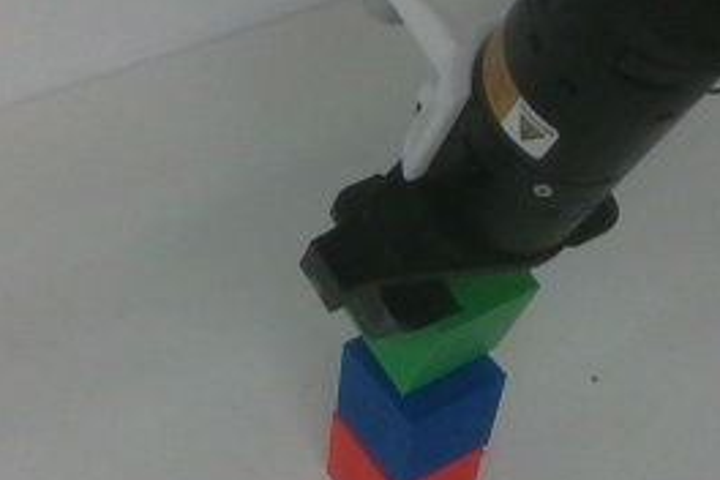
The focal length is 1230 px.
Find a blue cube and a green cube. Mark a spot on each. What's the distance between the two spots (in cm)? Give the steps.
Blue cube: at (424, 426), depth ~ 49.9 cm
Green cube: at (418, 355), depth ~ 46.7 cm
Gap across the image ~ 3.0 cm
Depth gap = 49.9 - 46.7 = 3.2 cm
Distance = sqrt(gap across the image**2 + depth gap**2) = sqrt(3.0**2 + 3.2**2) = 4.4 cm
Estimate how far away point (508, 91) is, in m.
0.330
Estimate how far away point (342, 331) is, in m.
0.652
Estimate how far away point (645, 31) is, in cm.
27.6
